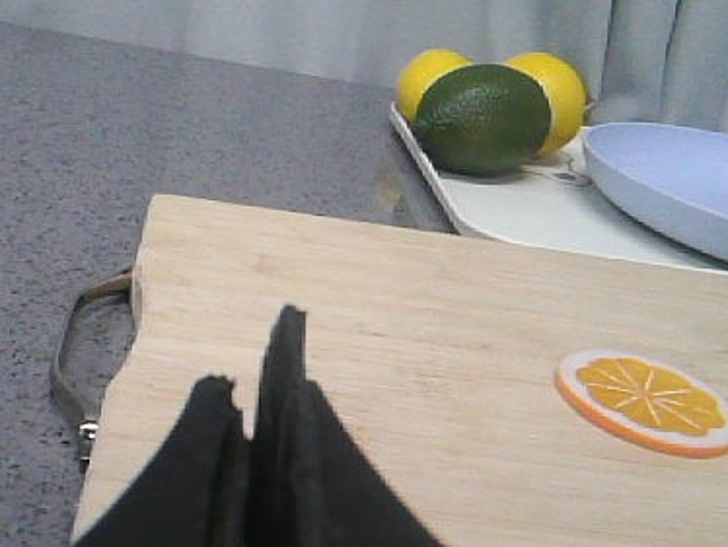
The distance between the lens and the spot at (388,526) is 8.5 cm.
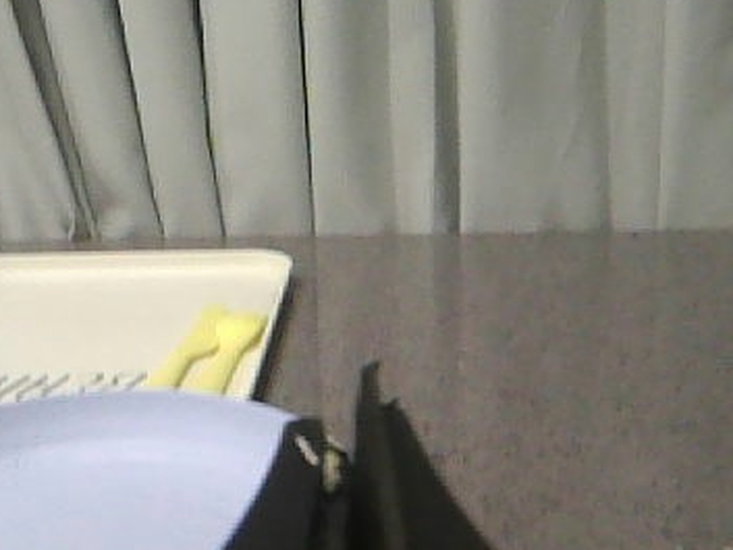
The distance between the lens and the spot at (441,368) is 54.2 cm.
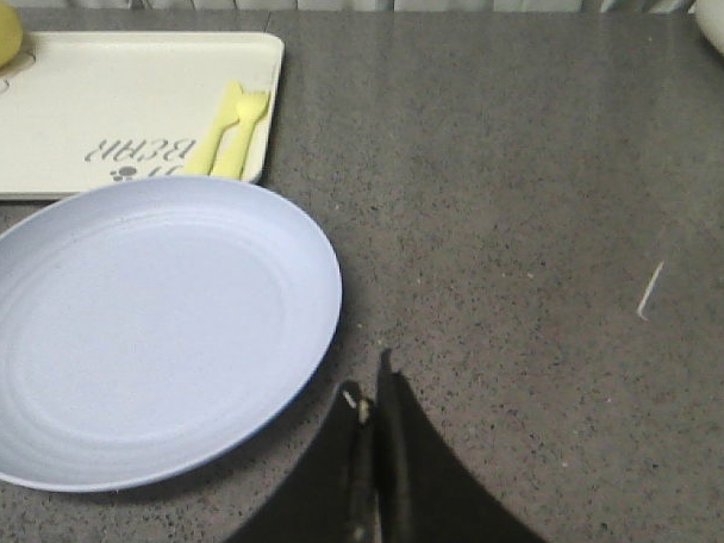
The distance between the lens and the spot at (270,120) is 49.7 cm.
